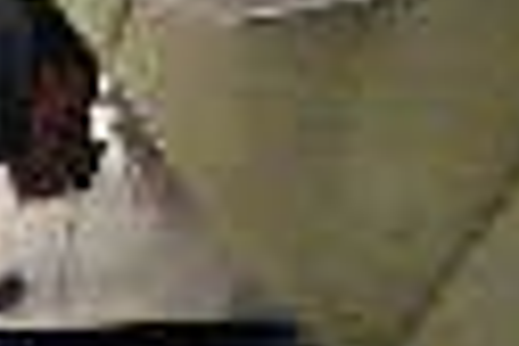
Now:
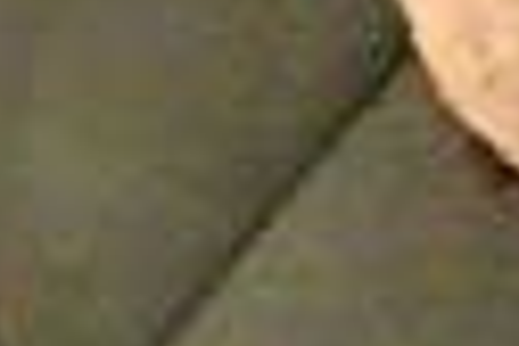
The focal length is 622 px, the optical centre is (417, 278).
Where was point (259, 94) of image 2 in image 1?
[515, 106]
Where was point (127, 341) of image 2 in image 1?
[434, 264]
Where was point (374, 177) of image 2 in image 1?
out of view
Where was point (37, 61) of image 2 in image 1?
[352, 110]
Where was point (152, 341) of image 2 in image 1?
[453, 259]
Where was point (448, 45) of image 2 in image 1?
out of view
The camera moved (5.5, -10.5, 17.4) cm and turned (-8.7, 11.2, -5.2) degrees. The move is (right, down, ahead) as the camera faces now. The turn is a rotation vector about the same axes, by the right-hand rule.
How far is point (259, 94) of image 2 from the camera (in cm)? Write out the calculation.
Same point in image 1: (515, 106)
Lens distortion: too large to triangulate
Depth by eye ≈ 20.7 cm
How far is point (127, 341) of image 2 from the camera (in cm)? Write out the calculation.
Same point in image 1: (434, 264)
Lens distortion: too large to triangulate
Depth by eye ≈ 25.0 cm
